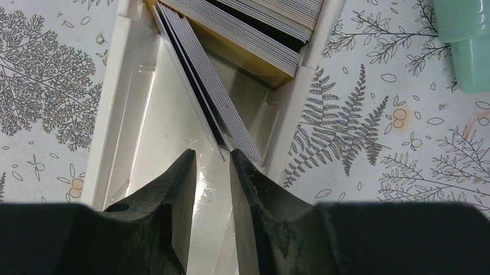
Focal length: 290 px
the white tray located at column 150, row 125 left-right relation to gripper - Left.
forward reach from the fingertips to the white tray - 4.5 cm.
